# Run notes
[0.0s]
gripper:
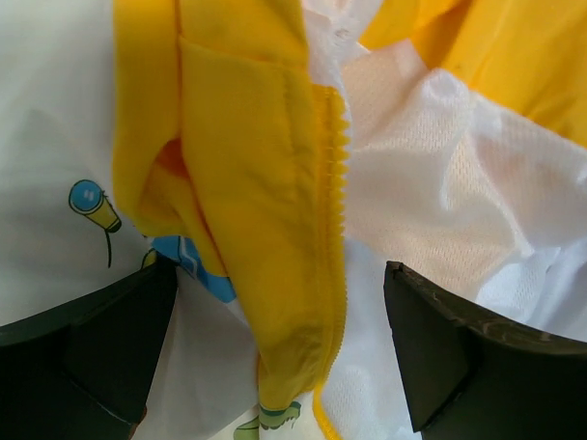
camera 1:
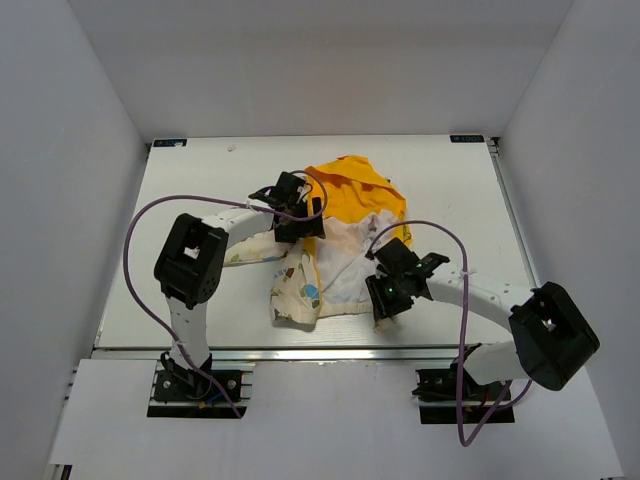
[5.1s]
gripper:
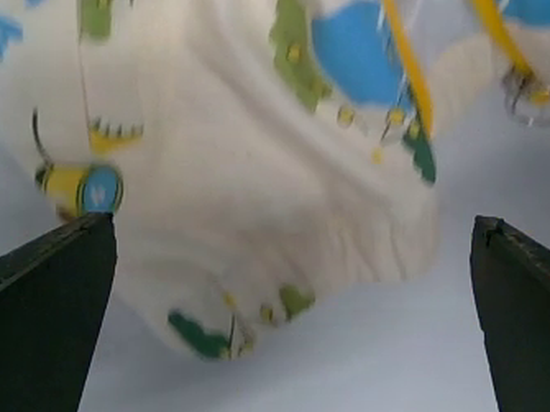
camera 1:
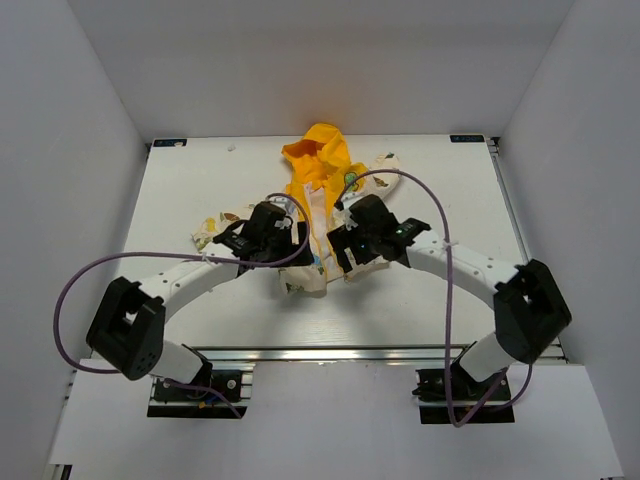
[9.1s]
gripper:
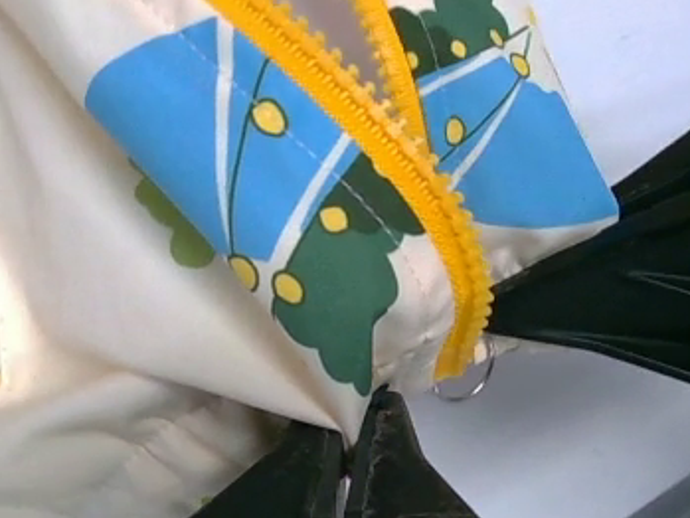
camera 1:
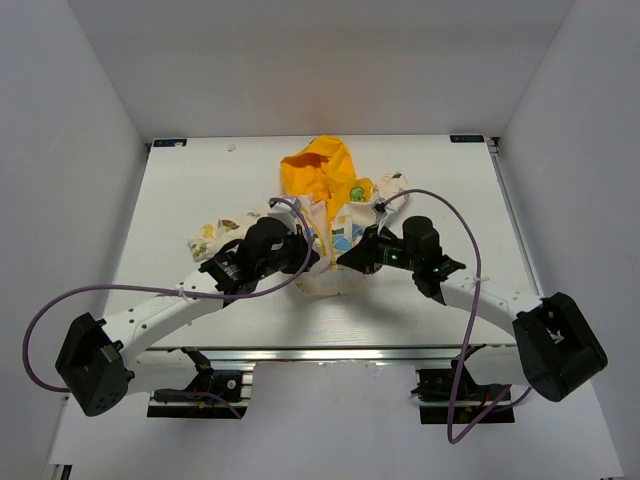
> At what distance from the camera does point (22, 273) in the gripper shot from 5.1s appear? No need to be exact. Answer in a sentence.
Point (22, 273) in the gripper shot from 5.1s sits about 4 inches away.
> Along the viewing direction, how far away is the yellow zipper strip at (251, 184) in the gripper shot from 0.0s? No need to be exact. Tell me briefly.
About 4 inches from the camera.
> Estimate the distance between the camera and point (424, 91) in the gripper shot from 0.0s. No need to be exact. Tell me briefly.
About 5 inches from the camera.
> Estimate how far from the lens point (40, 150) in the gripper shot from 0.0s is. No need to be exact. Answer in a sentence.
I'd say 4 inches.
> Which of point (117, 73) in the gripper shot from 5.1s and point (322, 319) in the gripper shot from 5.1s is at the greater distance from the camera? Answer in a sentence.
Point (322, 319) in the gripper shot from 5.1s, it's more distant.
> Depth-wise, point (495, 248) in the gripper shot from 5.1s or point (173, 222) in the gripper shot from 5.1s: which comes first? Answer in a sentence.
Point (495, 248) in the gripper shot from 5.1s is nearer the lens.
